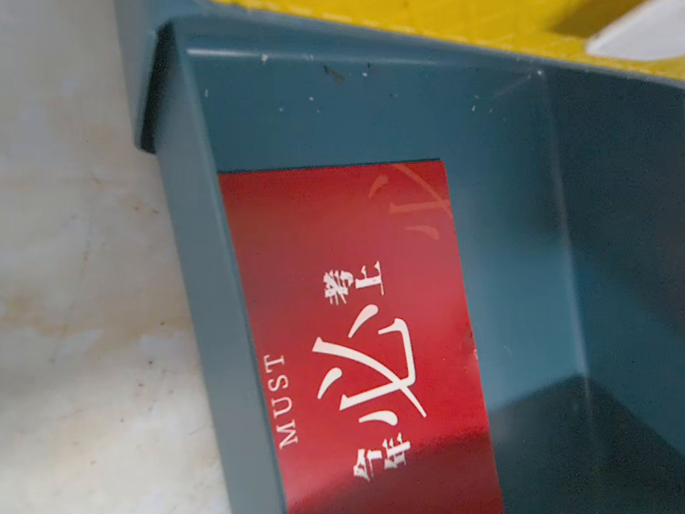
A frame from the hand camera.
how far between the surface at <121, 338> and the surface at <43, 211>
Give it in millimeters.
I get 38 mm.
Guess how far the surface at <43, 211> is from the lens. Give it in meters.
Looks like 0.130 m.
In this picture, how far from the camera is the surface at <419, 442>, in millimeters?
Depth: 175 mm.
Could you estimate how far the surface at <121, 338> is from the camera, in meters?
The surface at <121, 338> sits about 0.135 m away.
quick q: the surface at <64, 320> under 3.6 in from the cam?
Nope.
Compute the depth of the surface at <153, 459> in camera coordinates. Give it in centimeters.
It's 13.5 cm away.
